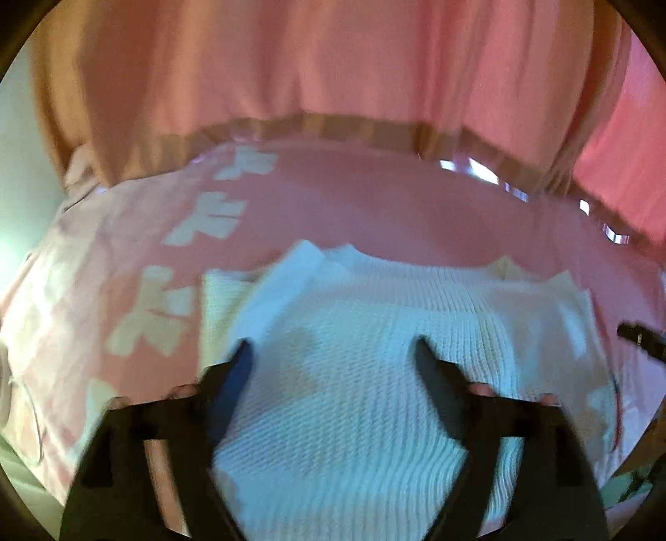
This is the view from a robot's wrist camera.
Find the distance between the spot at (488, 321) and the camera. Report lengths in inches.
It's roughly 7.3 inches from the lens.
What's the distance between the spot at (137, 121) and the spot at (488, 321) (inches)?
I get 21.5 inches.
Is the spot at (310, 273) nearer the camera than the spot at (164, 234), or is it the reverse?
The spot at (310, 273) is closer to the camera.
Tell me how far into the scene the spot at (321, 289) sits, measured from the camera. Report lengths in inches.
8.2 inches.
